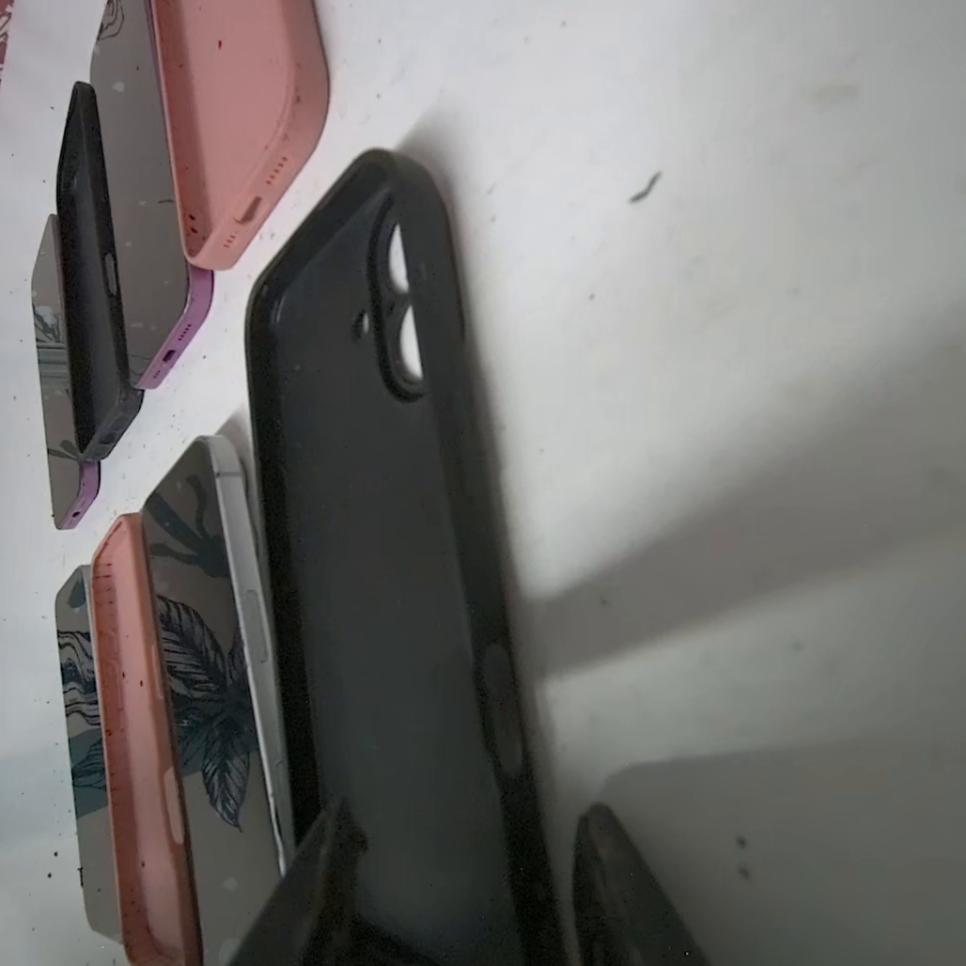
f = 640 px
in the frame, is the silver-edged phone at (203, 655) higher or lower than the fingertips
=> higher
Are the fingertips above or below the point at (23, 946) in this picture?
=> above
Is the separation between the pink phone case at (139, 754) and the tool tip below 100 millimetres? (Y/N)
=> N
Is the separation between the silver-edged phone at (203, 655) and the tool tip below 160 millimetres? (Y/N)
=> Y
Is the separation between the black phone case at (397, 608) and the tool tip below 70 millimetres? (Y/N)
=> Y
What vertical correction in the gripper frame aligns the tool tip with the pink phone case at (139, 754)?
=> down 118 millimetres
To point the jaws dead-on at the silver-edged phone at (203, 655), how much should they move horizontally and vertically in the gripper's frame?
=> left 76 millimetres / down 41 millimetres
